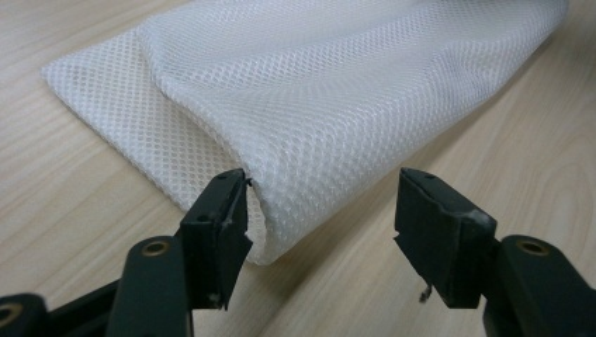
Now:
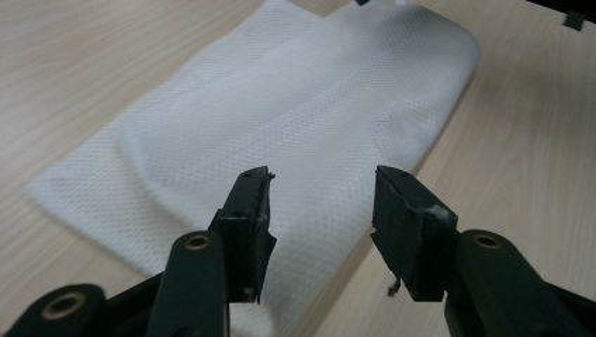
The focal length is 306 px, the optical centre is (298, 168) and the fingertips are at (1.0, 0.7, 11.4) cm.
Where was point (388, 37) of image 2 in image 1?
out of view
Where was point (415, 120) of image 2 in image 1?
[475, 66]
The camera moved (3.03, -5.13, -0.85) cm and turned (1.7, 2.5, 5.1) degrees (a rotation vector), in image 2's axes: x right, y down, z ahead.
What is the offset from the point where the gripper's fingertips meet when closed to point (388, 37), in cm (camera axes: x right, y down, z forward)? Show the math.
Same point in image 1: out of view, so can't triangulate
Estimated depth: about 30.6 cm
Right of the camera: about 9.1 cm
Down from the camera: about -13.3 cm
Offset = (right, down, depth) - fingertips = (9.1, -13.3, 30.6) - (1.0, 0.7, 11.4) = (8.1, -14.0, 19.2) cm
Between the fingers? no
